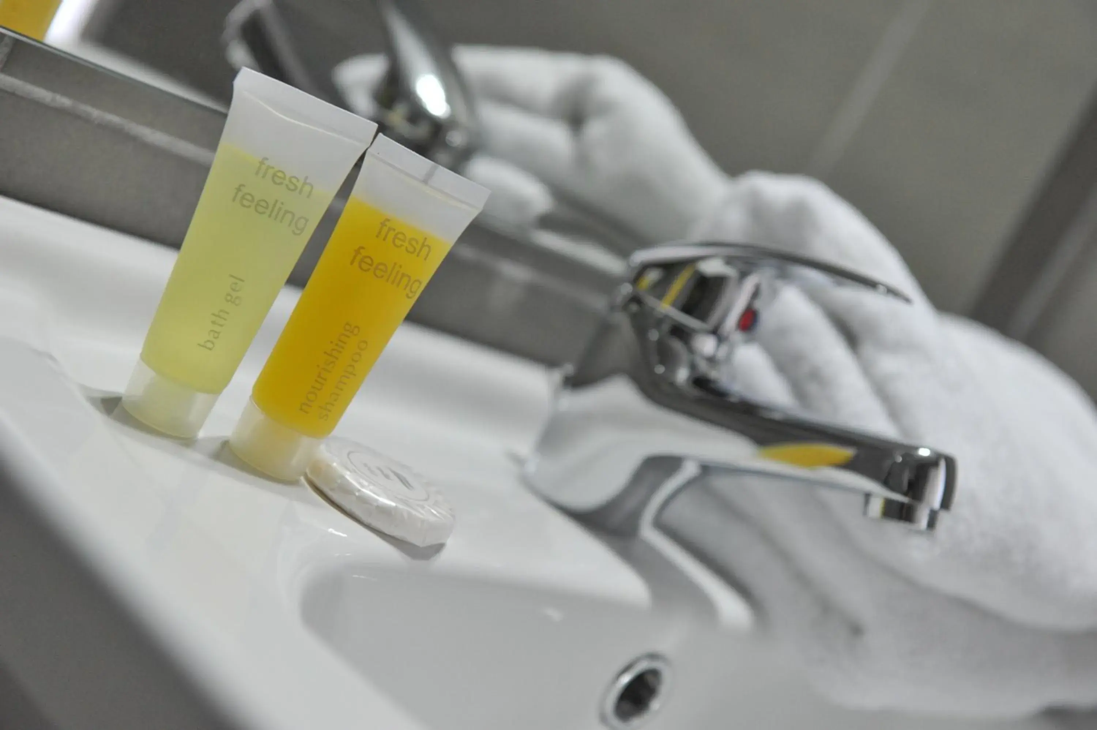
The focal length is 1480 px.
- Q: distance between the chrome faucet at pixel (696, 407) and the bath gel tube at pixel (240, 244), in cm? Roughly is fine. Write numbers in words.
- Nineteen centimetres
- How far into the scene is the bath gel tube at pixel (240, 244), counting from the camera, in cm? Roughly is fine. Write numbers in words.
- Thirty-eight centimetres
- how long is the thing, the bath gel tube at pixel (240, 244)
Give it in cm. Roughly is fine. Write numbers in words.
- Nine centimetres
